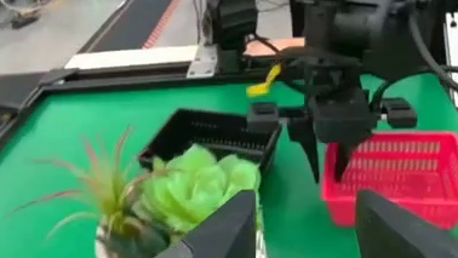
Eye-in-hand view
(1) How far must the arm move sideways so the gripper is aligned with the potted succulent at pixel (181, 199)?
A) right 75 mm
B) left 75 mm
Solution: B) left 75 mm
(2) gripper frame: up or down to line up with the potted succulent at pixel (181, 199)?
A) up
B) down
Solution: B) down
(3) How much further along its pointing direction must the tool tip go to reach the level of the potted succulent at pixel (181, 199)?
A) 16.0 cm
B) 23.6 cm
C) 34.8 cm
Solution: A) 16.0 cm
